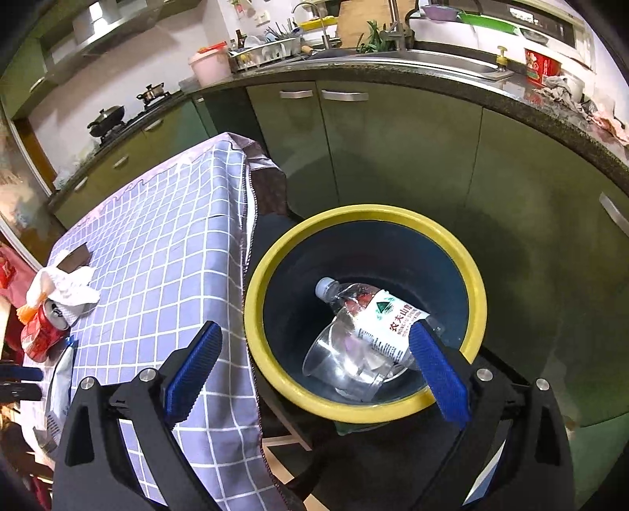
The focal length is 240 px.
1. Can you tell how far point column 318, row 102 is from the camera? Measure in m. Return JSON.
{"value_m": 0.534}
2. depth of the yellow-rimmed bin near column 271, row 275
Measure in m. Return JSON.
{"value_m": 0.261}
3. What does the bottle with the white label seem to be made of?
It seems to be made of clear plastic.
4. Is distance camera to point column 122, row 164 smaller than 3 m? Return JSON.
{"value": true}
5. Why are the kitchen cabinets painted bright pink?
They aren't pink; they're olive green.
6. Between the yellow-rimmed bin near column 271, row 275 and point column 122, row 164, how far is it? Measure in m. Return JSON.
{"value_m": 1.649}
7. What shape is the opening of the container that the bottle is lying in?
The opening is round.
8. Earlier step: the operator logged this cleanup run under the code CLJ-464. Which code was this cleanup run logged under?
CLJ-464
